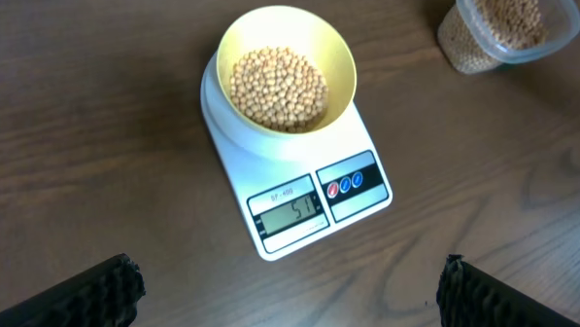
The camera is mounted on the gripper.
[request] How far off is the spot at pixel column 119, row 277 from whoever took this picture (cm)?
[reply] 8.6 cm
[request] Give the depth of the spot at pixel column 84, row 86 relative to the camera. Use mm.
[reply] 305 mm
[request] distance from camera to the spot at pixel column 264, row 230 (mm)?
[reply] 290 mm
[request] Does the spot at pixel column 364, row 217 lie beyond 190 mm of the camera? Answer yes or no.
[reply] Yes
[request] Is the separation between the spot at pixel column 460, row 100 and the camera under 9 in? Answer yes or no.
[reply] No
